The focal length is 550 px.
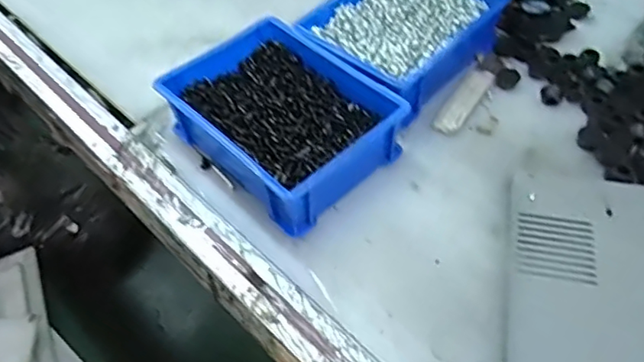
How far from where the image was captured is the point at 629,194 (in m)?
0.469

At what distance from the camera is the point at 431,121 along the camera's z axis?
21.36 inches

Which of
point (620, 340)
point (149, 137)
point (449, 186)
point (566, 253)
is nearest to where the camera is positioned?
point (620, 340)

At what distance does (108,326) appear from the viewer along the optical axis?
1.294m

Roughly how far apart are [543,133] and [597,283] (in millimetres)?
168

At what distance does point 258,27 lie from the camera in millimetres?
563

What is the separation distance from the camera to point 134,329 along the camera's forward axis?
129.6 centimetres

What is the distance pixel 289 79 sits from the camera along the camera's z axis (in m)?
0.547

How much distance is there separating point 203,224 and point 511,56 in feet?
1.205

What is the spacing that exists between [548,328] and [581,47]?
1.098 feet

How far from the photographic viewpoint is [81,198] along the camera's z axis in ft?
4.239

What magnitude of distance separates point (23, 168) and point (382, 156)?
116.0 cm

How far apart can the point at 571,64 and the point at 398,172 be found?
0.225 meters

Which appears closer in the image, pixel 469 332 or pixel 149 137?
pixel 469 332

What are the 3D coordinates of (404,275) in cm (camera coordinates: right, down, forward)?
(6.8, 7.7, 44.8)

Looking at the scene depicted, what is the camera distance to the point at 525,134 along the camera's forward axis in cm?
53.1

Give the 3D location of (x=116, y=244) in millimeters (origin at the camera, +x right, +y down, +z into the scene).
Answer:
(-478, 147, 1313)

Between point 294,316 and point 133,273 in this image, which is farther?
point 133,273

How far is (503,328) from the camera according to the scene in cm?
41.3

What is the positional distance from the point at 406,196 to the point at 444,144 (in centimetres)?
7.0

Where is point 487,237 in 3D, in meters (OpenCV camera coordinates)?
(0.139, 0.047, 0.459)

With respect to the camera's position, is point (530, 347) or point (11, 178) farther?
point (11, 178)

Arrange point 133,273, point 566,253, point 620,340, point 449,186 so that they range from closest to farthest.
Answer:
point 620,340, point 566,253, point 449,186, point 133,273
